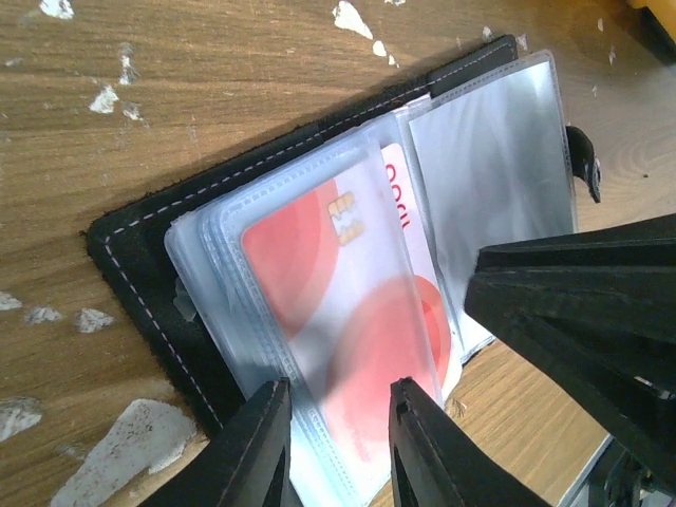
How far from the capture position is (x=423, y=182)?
0.404ft

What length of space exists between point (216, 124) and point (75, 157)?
0.093 ft

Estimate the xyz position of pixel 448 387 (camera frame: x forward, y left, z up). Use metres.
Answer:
(0.138, -0.038, -0.043)

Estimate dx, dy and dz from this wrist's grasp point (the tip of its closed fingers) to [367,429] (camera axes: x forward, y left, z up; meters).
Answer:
(0.018, -0.008, -0.013)

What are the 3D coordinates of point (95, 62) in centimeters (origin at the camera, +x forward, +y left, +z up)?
(7.4, 4.4, 3.5)

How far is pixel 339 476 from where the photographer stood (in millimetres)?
109

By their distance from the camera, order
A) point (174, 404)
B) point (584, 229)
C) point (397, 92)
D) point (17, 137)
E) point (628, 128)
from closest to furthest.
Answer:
point (17, 137) → point (174, 404) → point (397, 92) → point (584, 229) → point (628, 128)

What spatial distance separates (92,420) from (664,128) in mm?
382

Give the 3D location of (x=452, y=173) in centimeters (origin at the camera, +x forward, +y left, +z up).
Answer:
(13.0, -3.6, 2.6)

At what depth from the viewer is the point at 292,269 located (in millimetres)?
91

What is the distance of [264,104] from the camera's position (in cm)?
9.6

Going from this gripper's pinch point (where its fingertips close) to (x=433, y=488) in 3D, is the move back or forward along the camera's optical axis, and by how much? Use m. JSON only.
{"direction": "back", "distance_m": 0.033}

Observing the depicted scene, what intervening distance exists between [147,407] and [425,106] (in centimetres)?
10.6

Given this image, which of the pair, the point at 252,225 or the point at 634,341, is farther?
the point at 634,341

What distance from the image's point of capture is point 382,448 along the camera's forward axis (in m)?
0.117

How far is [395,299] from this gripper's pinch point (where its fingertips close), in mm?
33

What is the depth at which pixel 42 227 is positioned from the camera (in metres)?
0.072

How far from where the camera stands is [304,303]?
0.094 m

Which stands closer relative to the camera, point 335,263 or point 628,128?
point 335,263

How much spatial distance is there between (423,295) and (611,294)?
0.047 meters

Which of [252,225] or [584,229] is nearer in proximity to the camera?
[252,225]

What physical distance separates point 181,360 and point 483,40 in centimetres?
14.4

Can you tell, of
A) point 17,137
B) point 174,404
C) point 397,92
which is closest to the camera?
point 17,137

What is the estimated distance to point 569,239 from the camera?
0.118 meters

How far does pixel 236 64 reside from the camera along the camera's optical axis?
9.1 cm

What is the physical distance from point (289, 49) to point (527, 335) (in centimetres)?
10.0

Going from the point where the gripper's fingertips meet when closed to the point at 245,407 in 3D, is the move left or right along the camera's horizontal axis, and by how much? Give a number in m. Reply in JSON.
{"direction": "left", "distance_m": 0.018}
